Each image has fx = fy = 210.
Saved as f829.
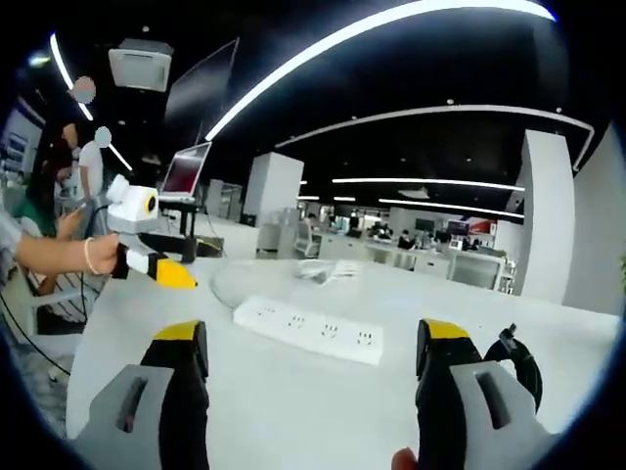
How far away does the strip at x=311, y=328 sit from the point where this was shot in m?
Approximately 0.25m
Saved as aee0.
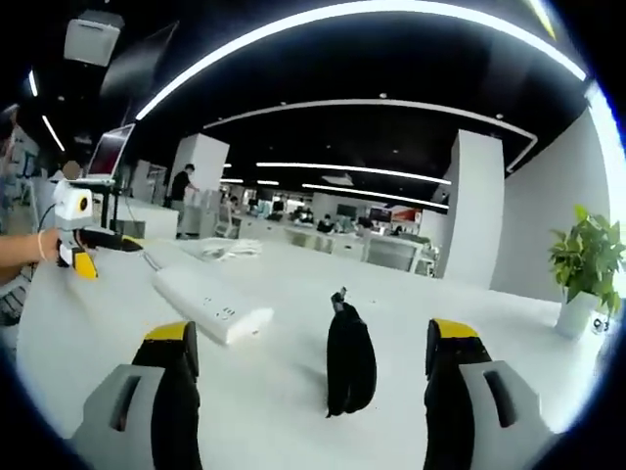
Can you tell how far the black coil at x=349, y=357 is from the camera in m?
Approximately 0.11m
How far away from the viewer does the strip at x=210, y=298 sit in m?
Approximately 0.26m
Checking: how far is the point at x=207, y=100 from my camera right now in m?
Approximately 2.82m
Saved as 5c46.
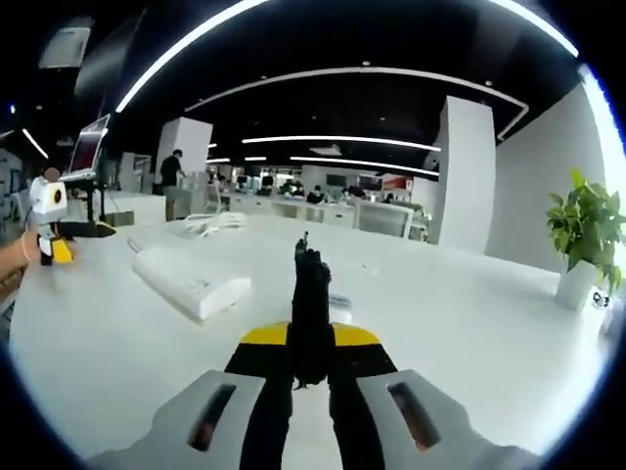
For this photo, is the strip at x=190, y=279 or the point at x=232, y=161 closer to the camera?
The strip at x=190, y=279
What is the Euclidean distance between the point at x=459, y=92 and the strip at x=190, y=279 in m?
Approximately 3.28m
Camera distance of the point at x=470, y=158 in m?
Approximately 1.69m
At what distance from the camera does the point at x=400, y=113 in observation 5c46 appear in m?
Approximately 3.04m
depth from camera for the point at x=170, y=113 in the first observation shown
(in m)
Approximately 0.76m
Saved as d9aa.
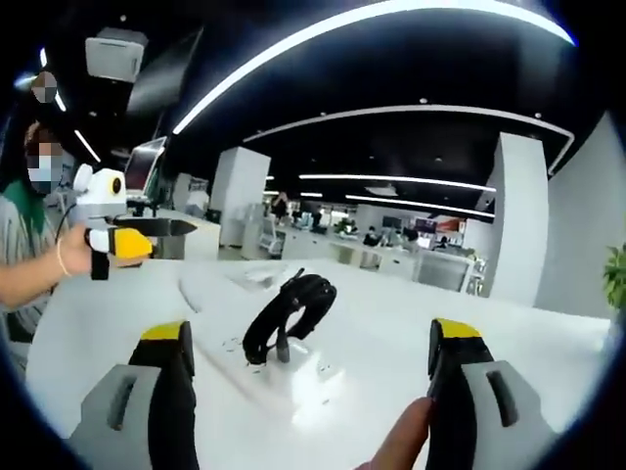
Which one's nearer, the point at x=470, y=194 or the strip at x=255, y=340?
The strip at x=255, y=340
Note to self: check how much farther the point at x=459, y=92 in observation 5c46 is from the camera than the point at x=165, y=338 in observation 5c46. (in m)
Approximately 1.59m
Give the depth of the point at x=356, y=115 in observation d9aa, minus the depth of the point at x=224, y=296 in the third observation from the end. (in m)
2.56m
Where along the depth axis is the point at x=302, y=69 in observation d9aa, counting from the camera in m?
Approximately 2.00m
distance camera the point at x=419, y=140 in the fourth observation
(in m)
Approximately 2.91m
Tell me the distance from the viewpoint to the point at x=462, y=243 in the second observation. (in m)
Approximately 1.83m
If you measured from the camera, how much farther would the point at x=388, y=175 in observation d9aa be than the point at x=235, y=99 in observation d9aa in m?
Approximately 1.66m
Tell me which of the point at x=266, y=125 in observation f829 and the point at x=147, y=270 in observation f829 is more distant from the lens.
The point at x=266, y=125 in observation f829
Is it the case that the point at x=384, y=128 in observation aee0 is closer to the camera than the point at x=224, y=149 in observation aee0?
Yes
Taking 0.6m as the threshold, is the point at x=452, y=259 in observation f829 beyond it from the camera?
Yes
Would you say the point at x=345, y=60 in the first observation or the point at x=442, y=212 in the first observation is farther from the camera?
The point at x=442, y=212 in the first observation
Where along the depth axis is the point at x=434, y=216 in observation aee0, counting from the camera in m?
Approximately 4.38m
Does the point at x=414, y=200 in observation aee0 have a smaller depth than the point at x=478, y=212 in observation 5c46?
No
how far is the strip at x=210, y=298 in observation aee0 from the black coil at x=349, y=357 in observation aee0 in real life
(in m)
Approximately 0.22m
